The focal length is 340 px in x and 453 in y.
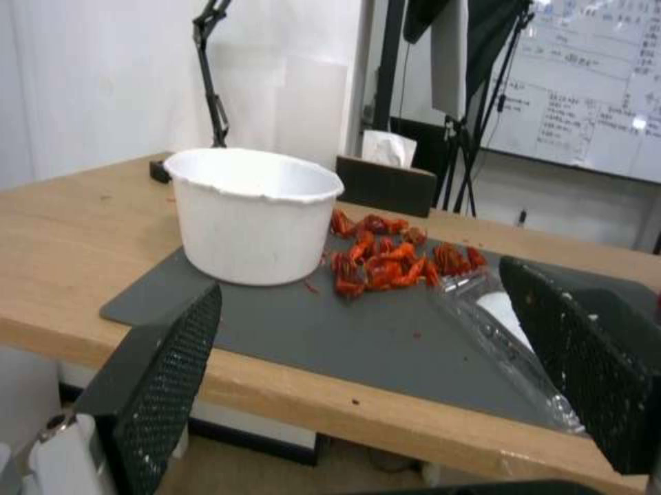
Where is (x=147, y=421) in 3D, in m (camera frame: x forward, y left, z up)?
(0.073, 0.039, -0.028)

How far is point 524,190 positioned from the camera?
2737 mm

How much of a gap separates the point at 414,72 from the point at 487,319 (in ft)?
8.113

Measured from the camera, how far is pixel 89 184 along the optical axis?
621 mm

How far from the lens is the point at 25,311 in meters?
0.311

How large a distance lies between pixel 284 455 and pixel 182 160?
955 millimetres

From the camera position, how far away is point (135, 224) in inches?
20.00

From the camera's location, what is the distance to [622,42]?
7.175ft

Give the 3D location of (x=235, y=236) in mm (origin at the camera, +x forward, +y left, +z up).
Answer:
(372, 99, 12)

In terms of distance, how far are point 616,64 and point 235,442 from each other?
290.5 centimetres

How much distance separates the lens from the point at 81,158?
3.175 feet

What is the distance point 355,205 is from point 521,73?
2.187 metres

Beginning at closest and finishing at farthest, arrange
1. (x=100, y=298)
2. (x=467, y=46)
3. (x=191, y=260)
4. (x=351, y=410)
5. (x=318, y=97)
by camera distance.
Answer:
(x=351, y=410) < (x=100, y=298) < (x=191, y=260) < (x=318, y=97) < (x=467, y=46)

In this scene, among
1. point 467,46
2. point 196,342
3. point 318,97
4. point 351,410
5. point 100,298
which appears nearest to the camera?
point 196,342

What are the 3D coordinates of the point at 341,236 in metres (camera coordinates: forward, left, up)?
(0.579, -0.027, 0.017)

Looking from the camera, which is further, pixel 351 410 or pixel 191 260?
pixel 191 260

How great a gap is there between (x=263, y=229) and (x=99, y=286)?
0.183m

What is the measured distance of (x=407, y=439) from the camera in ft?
0.862

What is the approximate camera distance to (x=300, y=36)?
816 mm

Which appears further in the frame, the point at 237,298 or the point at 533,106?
the point at 533,106

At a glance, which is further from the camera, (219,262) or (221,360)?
(219,262)

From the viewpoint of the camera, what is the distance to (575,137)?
2.379 meters

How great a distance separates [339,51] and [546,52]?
7.122 feet
